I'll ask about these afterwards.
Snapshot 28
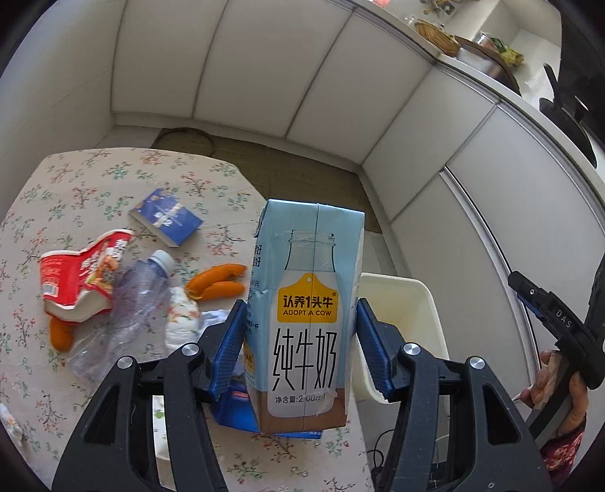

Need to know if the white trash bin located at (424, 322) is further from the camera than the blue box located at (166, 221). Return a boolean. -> True
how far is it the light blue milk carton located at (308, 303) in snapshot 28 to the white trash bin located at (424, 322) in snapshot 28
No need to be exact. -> 455 millimeters.
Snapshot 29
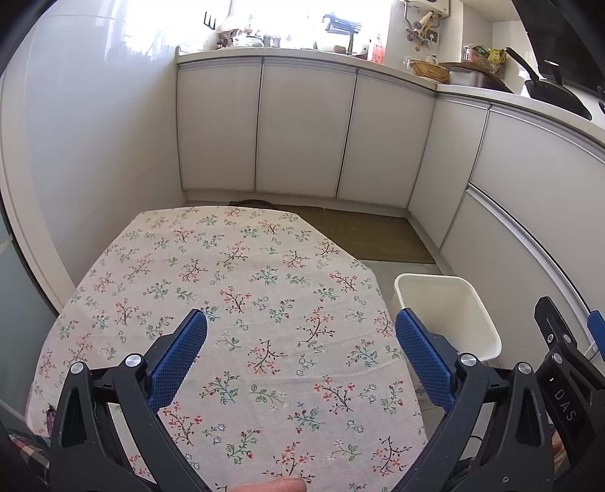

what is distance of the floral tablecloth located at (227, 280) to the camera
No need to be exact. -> 403 millimeters.
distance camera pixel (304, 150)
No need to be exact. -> 1010 millimeters.
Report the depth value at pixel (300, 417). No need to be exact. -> 231 millimeters.
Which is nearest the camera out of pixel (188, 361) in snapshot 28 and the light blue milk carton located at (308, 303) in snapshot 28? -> Pixel (188, 361) in snapshot 28.
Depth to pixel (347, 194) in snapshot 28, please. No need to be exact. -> 1025 millimeters.
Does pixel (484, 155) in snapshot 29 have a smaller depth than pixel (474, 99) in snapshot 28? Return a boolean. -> False
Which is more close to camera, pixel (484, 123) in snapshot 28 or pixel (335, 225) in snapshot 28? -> Pixel (335, 225) in snapshot 28.
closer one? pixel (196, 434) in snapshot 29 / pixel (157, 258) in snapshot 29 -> Pixel (196, 434) in snapshot 29.
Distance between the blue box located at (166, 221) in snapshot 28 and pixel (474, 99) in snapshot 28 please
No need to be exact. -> 913 millimeters.
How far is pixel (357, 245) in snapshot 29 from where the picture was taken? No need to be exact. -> 1004 millimeters.
